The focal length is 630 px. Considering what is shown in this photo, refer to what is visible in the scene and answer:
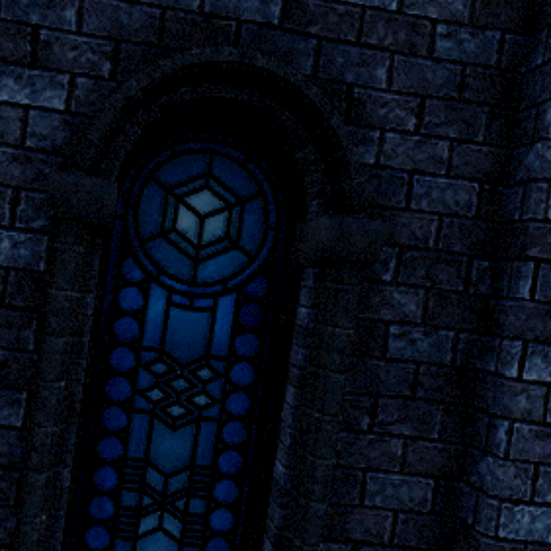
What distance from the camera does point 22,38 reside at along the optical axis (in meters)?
2.79

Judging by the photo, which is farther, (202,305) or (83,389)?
(202,305)

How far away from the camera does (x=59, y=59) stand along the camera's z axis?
283 cm

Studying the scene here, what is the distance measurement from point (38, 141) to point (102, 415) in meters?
1.49

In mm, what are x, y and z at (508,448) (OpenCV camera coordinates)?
(1046, 810, 3074)

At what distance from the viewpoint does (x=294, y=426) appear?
3061 mm

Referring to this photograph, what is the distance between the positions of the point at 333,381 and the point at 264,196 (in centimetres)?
118

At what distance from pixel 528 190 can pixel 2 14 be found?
259 cm

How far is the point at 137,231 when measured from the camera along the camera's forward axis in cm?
336

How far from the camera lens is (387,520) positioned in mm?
3232

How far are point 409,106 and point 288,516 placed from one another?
6.85 feet

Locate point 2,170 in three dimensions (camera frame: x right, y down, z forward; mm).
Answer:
(-1282, -485, 2768)

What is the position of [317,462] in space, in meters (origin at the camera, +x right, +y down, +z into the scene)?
(0.17, 0.85, 2.86)

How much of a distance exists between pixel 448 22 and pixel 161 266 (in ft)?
6.21

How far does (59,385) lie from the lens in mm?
2600

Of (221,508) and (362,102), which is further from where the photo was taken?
(221,508)

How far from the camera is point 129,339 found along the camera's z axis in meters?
3.35

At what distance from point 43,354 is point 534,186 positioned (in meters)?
2.37

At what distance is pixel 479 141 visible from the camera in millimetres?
3346

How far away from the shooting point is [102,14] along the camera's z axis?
9.46 feet
